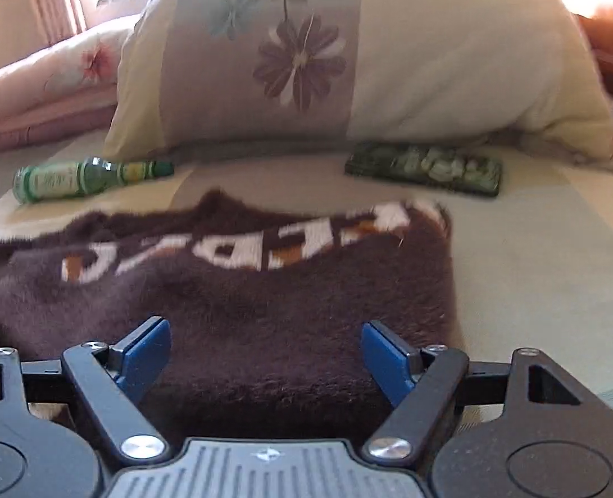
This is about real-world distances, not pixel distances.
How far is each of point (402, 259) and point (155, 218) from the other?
230 millimetres

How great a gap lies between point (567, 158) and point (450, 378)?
0.430 m

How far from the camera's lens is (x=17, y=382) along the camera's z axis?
0.060 metres

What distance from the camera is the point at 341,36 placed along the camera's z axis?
41.0 cm

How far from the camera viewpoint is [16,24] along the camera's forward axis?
194.4 cm

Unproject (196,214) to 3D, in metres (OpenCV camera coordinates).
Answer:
(-0.094, -0.029, 0.349)

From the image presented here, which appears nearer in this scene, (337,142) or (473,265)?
(473,265)

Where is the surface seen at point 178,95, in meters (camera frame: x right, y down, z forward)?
(-0.150, -0.183, 0.458)

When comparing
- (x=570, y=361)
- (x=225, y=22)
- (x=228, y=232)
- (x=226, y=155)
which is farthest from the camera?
(x=226, y=155)

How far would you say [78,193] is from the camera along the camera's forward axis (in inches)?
18.66

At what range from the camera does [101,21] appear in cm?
206.7

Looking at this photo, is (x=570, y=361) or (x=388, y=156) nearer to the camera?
(x=570, y=361)

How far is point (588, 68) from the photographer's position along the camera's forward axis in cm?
37.0

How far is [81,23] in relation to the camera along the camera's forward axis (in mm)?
1924

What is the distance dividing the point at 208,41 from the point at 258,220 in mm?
257

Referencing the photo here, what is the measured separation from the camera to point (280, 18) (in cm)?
42.1

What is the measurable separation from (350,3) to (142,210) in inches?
12.74

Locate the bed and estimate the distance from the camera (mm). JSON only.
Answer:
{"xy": [590, 249], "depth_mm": 271}
